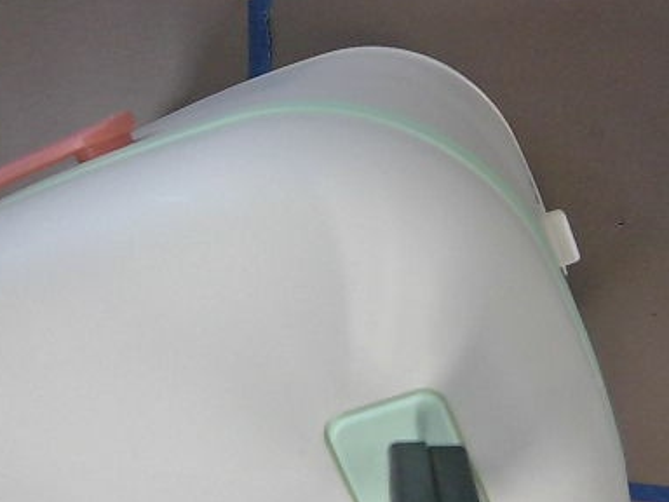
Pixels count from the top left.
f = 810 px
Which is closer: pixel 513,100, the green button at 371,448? The green button at 371,448
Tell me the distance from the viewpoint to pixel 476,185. 170 millimetres
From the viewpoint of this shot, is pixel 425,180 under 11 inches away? Yes
